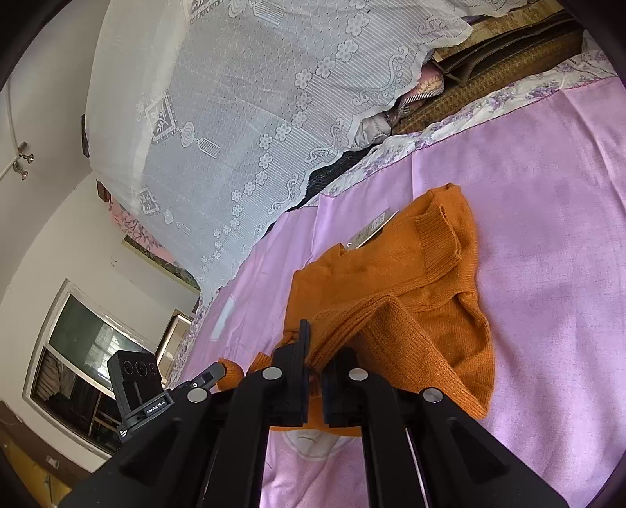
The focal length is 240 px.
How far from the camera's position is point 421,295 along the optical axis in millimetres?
207

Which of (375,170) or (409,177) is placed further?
(375,170)

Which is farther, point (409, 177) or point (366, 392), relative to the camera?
point (409, 177)

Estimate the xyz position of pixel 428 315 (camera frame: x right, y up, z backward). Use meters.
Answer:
(0.101, -0.043, -0.194)

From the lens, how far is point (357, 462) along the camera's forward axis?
157mm

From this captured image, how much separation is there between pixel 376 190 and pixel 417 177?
0.084 meters

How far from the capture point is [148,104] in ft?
1.691

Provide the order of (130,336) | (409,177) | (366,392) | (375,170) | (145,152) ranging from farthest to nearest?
(130,336), (145,152), (375,170), (409,177), (366,392)

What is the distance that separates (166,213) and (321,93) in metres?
0.825

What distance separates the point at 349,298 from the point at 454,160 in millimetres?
221

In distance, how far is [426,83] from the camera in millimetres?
335

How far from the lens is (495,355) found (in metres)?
0.128

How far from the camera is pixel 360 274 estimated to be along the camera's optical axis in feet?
0.954

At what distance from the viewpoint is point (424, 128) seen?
0.346 metres

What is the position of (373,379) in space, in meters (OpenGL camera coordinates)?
(0.020, -0.038, -0.074)

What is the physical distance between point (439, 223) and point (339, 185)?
0.341m

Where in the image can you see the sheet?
(547,175)

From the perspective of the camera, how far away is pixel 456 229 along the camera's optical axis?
0.204m
